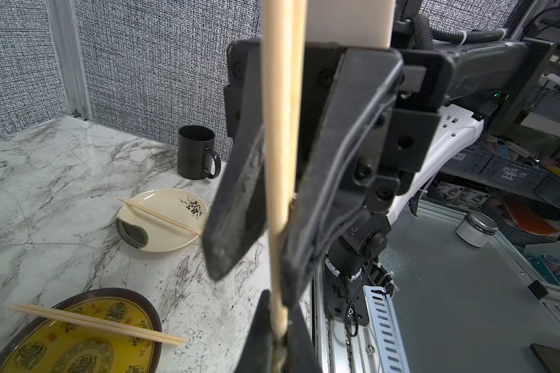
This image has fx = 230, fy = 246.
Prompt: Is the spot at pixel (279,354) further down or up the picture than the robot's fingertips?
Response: Down.

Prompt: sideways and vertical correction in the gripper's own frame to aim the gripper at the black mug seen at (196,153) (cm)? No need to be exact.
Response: 16 centimeters to the left, 11 centimeters down.

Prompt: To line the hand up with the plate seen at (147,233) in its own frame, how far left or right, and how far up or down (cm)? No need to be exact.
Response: 21 centimeters to the left, 18 centimeters down.

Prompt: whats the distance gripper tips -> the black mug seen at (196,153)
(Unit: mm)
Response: 449 millimeters.

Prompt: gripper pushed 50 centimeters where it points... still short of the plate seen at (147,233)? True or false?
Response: False.

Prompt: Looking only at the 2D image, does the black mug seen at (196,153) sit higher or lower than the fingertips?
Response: Higher.

